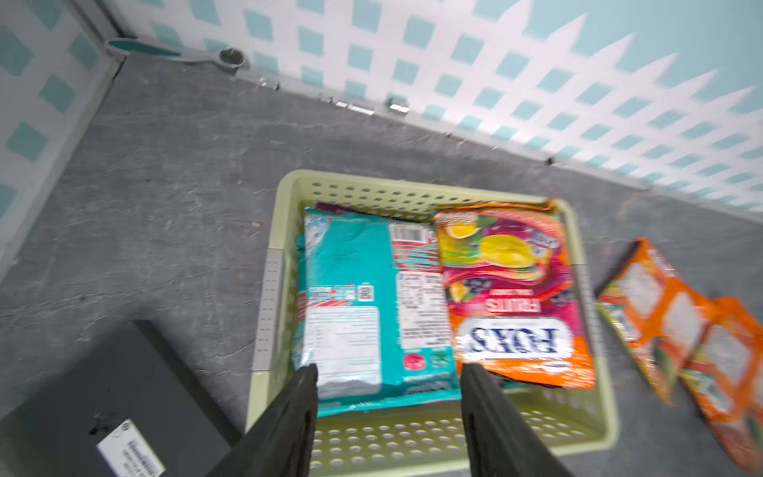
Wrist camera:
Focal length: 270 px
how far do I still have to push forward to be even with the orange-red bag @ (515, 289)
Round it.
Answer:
I'd say 13 centimetres.
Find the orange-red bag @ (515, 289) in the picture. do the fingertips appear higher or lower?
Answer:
In the picture, the fingertips appear lower than the orange-red bag @ (515, 289).
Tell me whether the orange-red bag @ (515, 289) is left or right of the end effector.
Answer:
That's right.
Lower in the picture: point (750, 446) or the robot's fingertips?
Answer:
In the picture, point (750, 446) appears lower than the robot's fingertips.
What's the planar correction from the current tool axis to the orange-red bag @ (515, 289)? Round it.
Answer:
Shift 12 centimetres right and 6 centimetres down.
